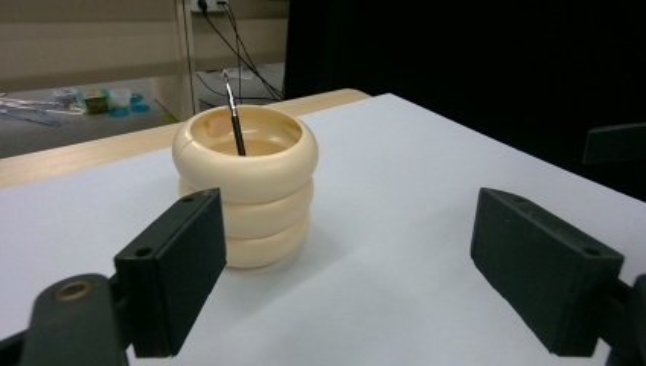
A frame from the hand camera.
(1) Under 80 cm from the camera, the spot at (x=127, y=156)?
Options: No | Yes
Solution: Yes
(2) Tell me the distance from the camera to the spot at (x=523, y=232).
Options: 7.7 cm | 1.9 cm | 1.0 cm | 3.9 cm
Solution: 7.7 cm
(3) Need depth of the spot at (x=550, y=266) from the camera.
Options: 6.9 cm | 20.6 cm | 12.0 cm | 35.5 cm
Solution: 6.9 cm
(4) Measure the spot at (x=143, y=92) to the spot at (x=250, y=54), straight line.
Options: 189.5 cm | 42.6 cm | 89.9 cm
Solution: 89.9 cm
